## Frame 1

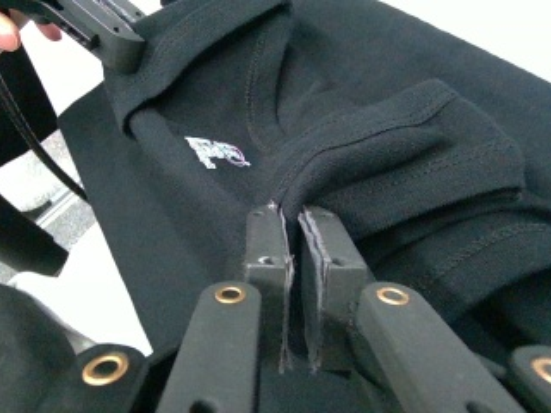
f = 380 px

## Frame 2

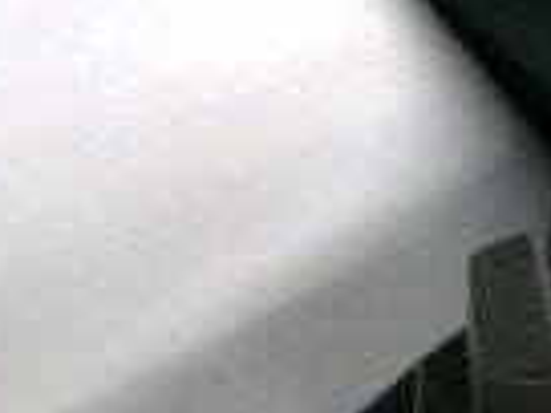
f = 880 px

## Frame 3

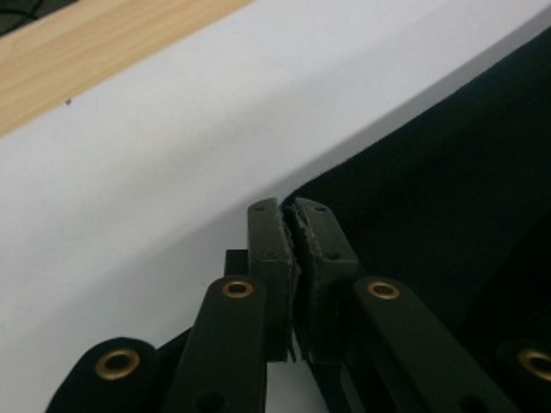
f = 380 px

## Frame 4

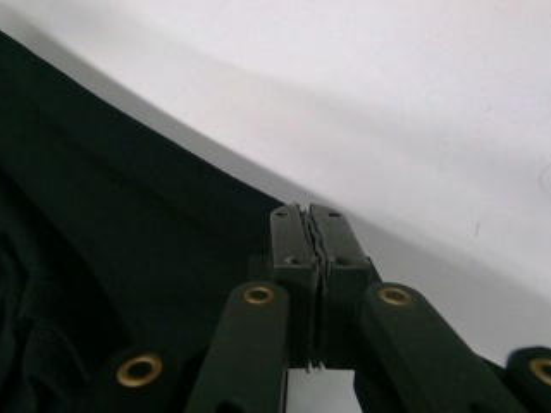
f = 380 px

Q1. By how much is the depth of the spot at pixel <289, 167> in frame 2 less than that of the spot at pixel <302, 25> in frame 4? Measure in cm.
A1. 5.4 cm

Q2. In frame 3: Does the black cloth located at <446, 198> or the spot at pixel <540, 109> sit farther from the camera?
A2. the spot at pixel <540, 109>

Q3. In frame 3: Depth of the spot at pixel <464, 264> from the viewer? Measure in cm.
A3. 16.1 cm

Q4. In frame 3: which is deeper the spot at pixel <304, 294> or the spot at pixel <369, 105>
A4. the spot at pixel <369, 105>

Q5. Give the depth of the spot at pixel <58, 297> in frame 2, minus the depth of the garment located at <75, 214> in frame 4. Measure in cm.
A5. -4.0 cm

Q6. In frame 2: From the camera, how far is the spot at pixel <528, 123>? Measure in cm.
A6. 21.3 cm

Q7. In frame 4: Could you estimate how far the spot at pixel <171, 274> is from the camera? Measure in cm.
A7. 18.6 cm

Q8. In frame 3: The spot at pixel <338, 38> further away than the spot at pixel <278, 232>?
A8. yes

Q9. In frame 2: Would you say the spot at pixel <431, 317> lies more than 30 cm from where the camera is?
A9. no

